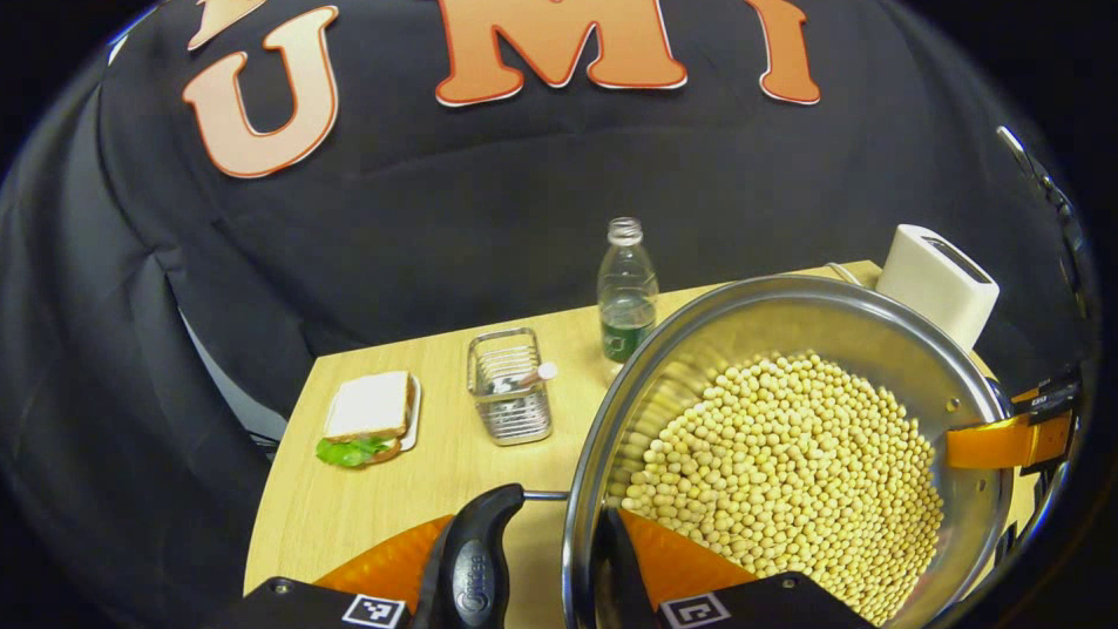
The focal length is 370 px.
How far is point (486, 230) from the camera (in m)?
0.56
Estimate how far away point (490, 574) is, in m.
0.09
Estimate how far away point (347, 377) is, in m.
0.55
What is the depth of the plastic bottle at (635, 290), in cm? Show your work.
Actual span ≈ 5.7 cm
Edge pixels: (597, 290), (657, 290)
Span in pixels = 657 − 597 = 60 px
Distance from the camera = focal length × actual span ÷ span in pixels = 370 × 5.7 ÷ 60 = 35.1 cm
